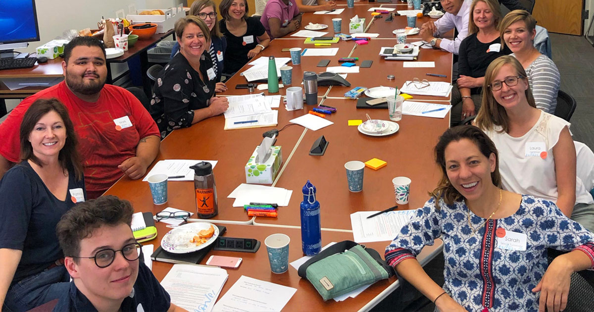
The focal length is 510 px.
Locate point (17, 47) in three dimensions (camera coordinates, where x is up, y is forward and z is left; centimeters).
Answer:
(87, 410, 225)

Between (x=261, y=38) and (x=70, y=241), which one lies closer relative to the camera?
(x=70, y=241)

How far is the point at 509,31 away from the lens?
297 cm

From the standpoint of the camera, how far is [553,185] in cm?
222

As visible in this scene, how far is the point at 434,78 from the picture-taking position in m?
3.56

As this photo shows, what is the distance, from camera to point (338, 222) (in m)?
1.96

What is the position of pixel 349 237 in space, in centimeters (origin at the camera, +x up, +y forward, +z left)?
(-30, 186, -19)

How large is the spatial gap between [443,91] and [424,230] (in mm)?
1719

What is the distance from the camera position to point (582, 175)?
2.30 m

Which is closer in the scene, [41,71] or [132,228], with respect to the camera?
[132,228]

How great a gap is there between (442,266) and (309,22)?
3.49 meters

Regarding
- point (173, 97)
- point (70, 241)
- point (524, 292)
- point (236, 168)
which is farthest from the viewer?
point (173, 97)

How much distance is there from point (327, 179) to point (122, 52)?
2763 millimetres

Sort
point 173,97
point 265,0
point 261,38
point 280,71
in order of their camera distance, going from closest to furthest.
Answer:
point 173,97 → point 280,71 → point 261,38 → point 265,0

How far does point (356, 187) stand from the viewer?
2.16m

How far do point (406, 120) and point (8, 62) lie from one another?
3057 mm

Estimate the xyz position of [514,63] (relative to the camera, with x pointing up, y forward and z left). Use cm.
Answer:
(41, 229, -98)

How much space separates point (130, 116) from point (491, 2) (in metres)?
2.57

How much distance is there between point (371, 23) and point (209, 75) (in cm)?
256

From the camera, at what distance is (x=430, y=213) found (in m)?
1.77

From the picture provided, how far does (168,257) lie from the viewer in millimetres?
1784

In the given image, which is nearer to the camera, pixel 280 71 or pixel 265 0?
pixel 280 71

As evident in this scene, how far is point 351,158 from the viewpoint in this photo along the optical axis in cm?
246
